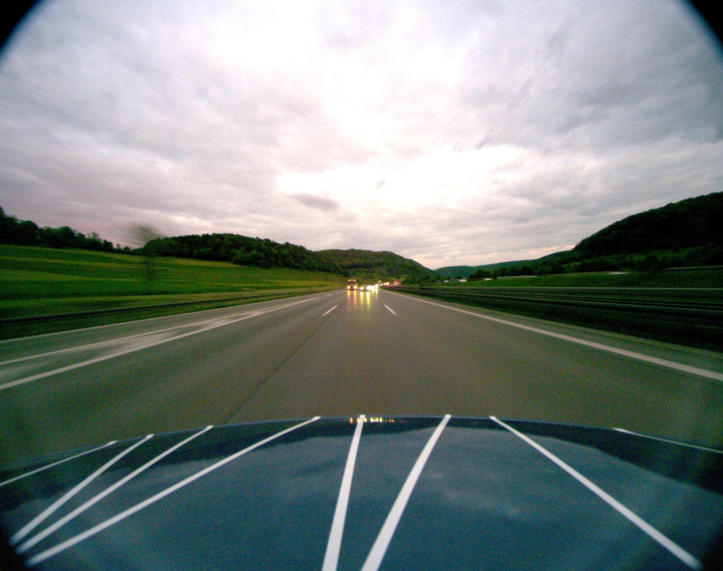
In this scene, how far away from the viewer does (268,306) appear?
847 inches

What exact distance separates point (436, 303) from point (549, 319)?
35.9 feet

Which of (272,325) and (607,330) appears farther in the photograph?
(272,325)

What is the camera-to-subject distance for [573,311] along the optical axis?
8.24 m

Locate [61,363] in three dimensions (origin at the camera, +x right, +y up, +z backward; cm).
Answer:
(-720, -180, -607)

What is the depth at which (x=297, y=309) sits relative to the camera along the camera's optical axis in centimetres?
1809

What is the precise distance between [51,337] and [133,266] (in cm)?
3035

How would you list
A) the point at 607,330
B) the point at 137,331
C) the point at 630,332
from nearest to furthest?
the point at 630,332 → the point at 607,330 → the point at 137,331

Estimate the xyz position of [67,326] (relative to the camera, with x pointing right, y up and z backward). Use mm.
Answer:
(-15748, -2025, -13527)

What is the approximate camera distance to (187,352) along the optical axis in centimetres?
670

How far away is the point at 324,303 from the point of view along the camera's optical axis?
73.5ft

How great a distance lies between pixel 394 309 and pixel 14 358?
14.9 metres

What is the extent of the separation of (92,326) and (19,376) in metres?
9.87

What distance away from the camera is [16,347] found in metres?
8.34

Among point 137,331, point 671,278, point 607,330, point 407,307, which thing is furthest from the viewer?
point 671,278

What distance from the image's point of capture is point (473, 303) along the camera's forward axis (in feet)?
54.7

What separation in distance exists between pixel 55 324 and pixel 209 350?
13608 millimetres

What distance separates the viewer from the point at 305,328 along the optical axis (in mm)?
10060

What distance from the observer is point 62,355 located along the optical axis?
6.88 meters

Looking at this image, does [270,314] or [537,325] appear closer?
[537,325]

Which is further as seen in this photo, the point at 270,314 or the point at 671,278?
the point at 671,278

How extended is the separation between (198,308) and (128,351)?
17720 mm

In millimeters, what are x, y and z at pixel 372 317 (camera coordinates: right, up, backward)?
(476, -1482, -13129)
